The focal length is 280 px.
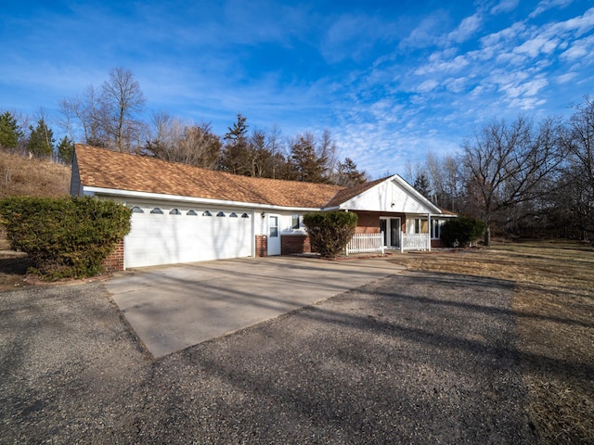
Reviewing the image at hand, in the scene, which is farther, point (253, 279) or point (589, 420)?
point (253, 279)

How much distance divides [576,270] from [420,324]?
33.1 feet

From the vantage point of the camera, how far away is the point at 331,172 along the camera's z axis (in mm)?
36188

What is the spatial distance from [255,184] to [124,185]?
29.4 feet

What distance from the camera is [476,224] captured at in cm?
2045

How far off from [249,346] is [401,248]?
1537cm

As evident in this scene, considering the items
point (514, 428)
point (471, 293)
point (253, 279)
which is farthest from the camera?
point (253, 279)

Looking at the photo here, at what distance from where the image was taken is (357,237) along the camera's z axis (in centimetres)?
1482

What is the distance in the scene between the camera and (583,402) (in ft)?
7.98

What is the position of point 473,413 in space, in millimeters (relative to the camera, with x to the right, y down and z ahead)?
(1488, 1605, 2318)

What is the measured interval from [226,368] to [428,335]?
286cm

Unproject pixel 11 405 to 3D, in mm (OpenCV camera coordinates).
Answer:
(-2530, 1625, 2441)

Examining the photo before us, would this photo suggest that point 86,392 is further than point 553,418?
Yes

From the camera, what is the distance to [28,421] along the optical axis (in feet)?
7.32

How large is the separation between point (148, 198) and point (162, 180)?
1.76 m

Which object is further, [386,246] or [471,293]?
[386,246]

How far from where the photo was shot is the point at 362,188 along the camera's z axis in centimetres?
1670

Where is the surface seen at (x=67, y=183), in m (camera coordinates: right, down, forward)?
(-22.13, -3.80, 26.53)

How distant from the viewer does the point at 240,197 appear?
44.0ft

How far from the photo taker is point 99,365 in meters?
3.14

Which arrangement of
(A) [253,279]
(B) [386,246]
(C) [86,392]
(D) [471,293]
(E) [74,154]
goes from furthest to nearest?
(B) [386,246]
(E) [74,154]
(A) [253,279]
(D) [471,293]
(C) [86,392]

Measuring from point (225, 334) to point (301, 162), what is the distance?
30.4 m

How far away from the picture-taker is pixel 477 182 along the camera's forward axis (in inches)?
1157
